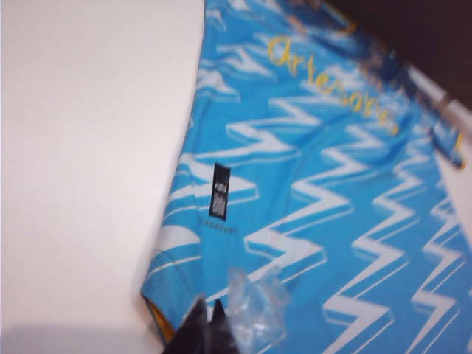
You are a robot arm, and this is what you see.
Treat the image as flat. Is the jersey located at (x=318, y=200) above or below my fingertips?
Above
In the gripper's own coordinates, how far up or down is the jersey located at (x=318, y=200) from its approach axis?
113mm down
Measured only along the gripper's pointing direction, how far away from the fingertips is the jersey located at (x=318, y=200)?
Approx. 235mm
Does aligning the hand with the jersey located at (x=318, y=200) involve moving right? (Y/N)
Y
